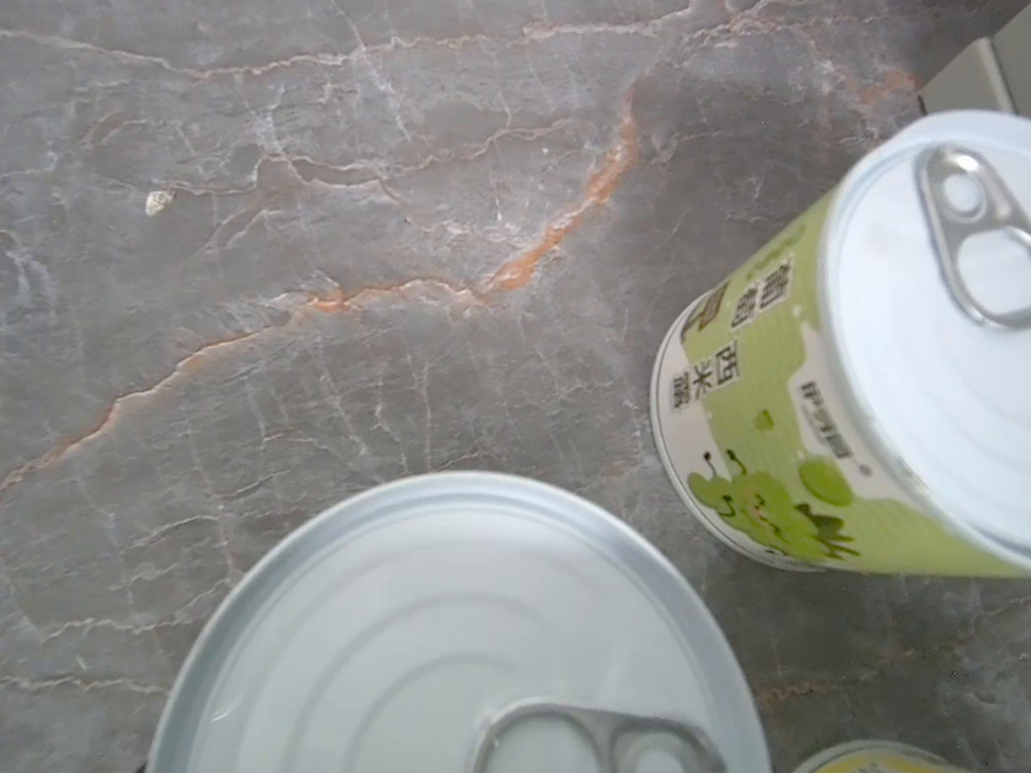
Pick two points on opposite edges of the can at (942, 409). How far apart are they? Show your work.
Real span ≈ 7.5 cm
Opposite edges: (936, 573), (954, 112)
Span in pixels = √((954 − 936)² + (573 − 112)²) = 461 px
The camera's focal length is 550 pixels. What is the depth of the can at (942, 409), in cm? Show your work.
Distance from the camera = focal length × real span / span in pixels = 550 × 7.5 / 461 = 8.9 cm
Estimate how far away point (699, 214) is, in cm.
16.1
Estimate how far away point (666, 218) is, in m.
0.160
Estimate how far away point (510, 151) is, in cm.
16.1
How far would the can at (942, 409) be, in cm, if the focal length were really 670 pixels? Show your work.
Distance from the camera = focal length × real span / span in pixels = 670 × 7.5 / 461 = 10.9 cm
